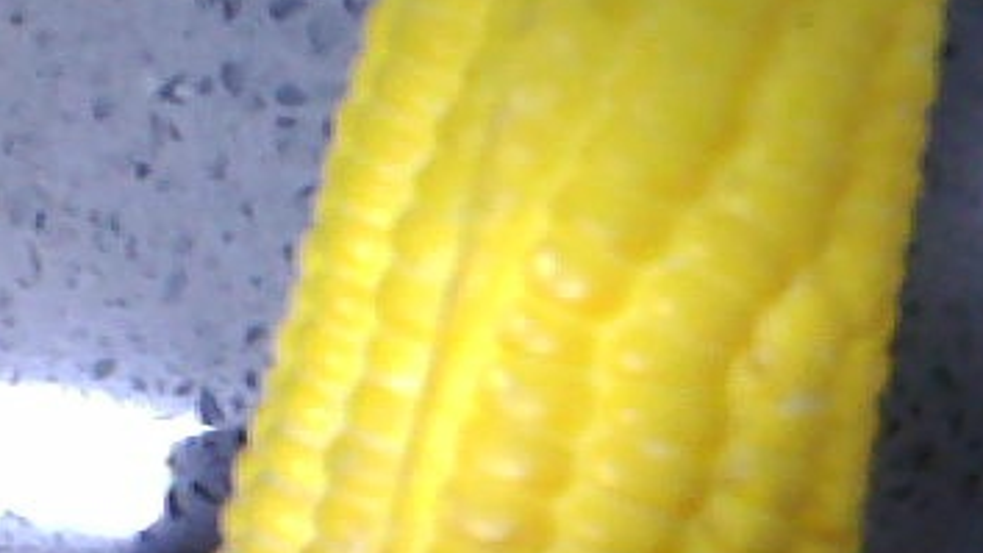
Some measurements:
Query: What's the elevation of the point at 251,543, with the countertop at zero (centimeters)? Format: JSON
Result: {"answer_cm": 3.6}
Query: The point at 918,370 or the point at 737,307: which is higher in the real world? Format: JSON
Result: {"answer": "point at 737,307"}
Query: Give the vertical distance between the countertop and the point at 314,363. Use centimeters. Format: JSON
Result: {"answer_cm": 3.7}
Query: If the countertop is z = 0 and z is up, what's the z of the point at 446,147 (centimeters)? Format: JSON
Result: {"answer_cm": 4.1}
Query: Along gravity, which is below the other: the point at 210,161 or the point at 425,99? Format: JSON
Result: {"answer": "point at 210,161"}
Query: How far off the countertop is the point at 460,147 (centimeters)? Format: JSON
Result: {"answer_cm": 4.1}
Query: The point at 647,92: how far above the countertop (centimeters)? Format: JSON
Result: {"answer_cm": 4.3}
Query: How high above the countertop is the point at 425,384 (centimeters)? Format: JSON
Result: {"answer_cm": 4.3}
